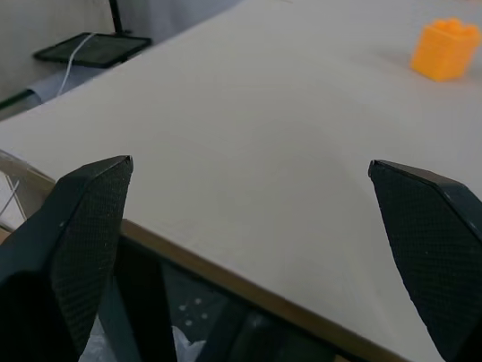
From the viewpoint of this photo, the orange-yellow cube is 12.0 in away.
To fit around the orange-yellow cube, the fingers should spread 2.0 in.
